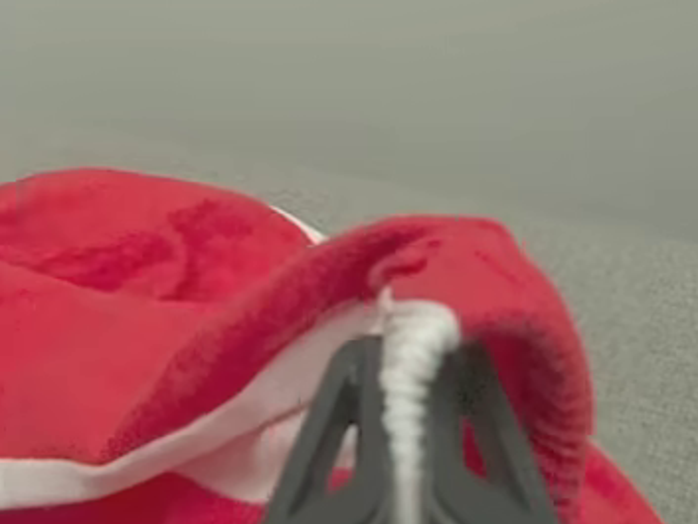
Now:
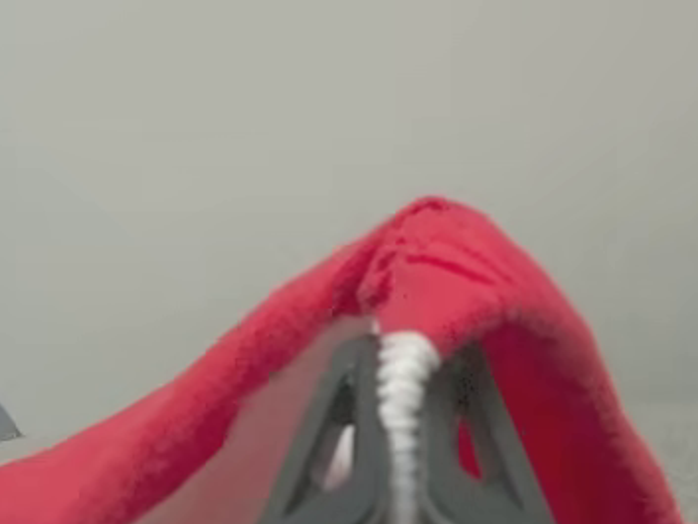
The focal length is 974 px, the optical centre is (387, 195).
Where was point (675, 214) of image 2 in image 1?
[572, 27]
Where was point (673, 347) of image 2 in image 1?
[525, 172]
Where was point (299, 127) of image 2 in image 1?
out of view
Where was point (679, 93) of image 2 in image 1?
out of view
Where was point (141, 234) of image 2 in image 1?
out of view
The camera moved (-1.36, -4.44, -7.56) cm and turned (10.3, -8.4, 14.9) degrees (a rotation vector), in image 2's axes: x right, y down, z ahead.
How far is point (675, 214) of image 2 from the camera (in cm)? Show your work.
Same point in image 1: (572, 27)
Lens distortion: small
Corrected for the turn = (572, 27) rotated by (-10.3, 8.4, -14.9) degrees = (691, 138)
Parallax in y = 138 - 214 = -76 px
Pixels from centre = 138 - 195 = -57 px
Depth = (focal length * move down - pixels from centre * move ahead) / parallax = (974 * (-4.44) - (-57) * (-7.56)) / (-76) = (-4324.56 - 430.92) / (-76) = -4755.48 / (-76) = 62.6 cm
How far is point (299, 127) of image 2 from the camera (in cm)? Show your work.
Same point in image 1: out of view, so can't triangulate
Depth by eye ~ 71.9 cm
